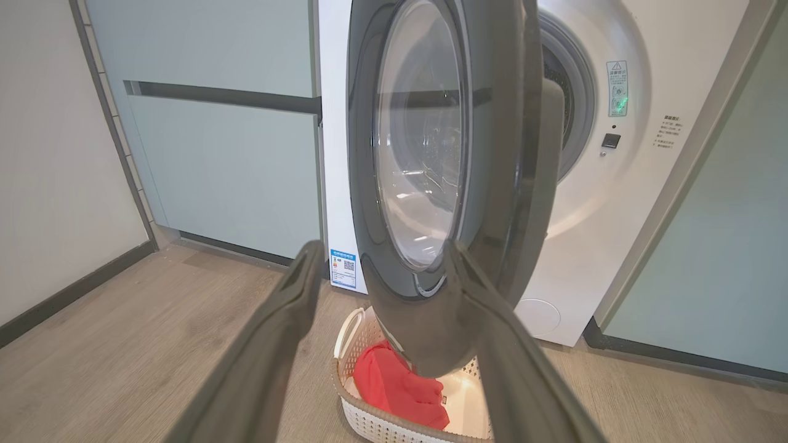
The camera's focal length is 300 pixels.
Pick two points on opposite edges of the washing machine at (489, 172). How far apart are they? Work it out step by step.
Actual size ≈ 60.4 cm
Opposite edges: (324, 172), (668, 172)
Size in the image = 668 − 324 = 344 px
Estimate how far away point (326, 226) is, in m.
0.730
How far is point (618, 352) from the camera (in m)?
0.707
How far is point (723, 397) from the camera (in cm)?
61.2
